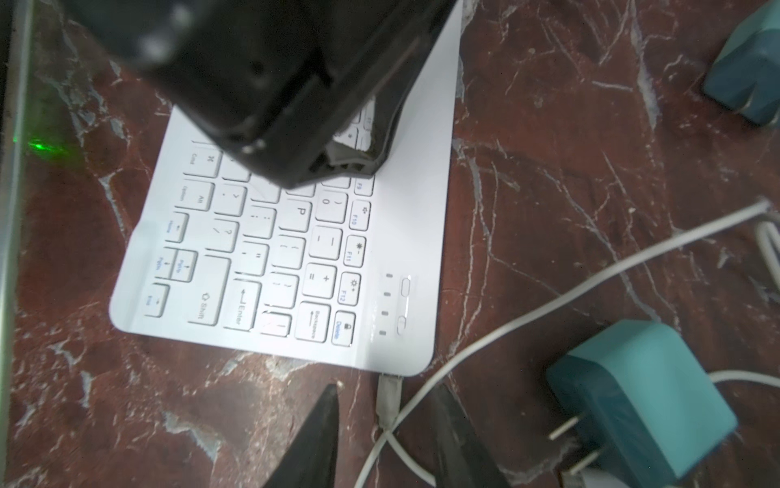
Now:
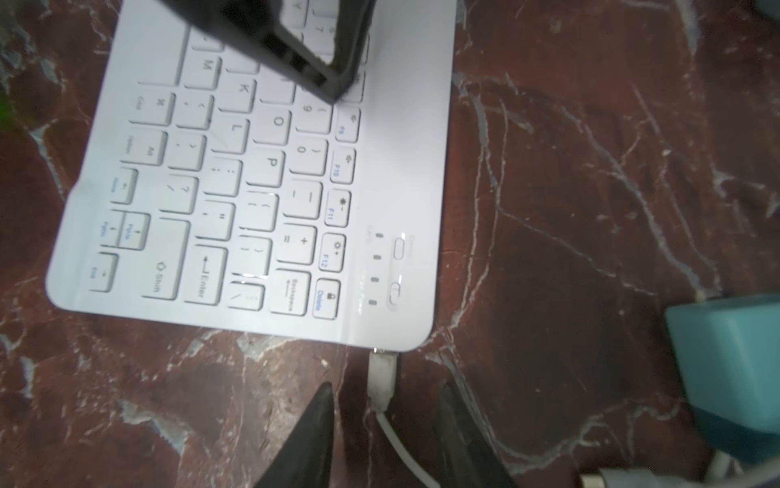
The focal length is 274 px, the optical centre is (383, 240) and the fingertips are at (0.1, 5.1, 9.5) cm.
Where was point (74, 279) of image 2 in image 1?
[132, 305]
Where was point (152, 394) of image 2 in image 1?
[191, 407]
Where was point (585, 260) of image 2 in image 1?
[563, 300]
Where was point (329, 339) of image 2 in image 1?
[344, 363]
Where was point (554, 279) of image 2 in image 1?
[537, 316]
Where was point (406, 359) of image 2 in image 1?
[410, 383]
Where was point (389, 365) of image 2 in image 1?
[395, 387]
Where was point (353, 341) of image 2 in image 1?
[365, 366]
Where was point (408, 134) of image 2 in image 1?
[415, 193]
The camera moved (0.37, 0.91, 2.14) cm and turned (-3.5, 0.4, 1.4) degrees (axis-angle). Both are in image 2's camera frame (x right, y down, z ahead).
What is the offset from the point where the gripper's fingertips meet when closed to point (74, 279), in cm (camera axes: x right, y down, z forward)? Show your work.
In image 1: (132, 305)
Lens distortion: small
Corrected for the turn = (132, 305) rotated by (3.5, -0.4, -1.4) degrees = (133, 294)
Disparity in x = 133 - 74 = 59 px
Pixels from centre = 133 - 383 = -250 px
Depth = (focal length * move right - pixels from centre * move ahead) / disparity = (274 * 0.37 - (-250) * 2.14) / 59 = (101.38 - (-535)) / 59 = 636.38 / 59 = 10.8 cm
Right of the camera = (x - centre x) * depth / focal length = (74 - 383) * 10.8 / 274 = -12.2 cm
Down from the camera = (y - centre y) * depth / focal length = (279 - 240) * 10.8 / 274 = 1.5 cm
Offset = (right, down, depth) - fingertips = (-12.2, 1.5, 10.8) - (0.1, 5.1, 9.5) = (-12.3, -3.6, 1.3) cm
Between the fingers? no
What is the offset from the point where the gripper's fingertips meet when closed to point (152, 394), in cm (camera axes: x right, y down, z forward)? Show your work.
In image 1: (191, 407)
Lens distortion: small
Corrected for the turn = (191, 407) rotated by (3.5, -0.4, -1.4) degrees = (199, 390)
Disparity in x = 199 - 152 = 47 px
Pixels from centre = 199 - 383 = -184 px
Depth = (focal length * move right - pixels from centre * move ahead) / disparity = (274 * 0.37 - (-184) * 2.14) / 47 = (101.38 - (-393.76)) / 47 = 495.14 / 47 = 10.5 cm
Right of the camera ~ -8.9 cm
Down from the camera ~ 5.5 cm
Offset = (right, down, depth) - fingertips = (-8.9, 5.5, 10.5) - (0.1, 5.1, 9.5) = (-9.0, 0.4, 1.0) cm
Between the fingers? no
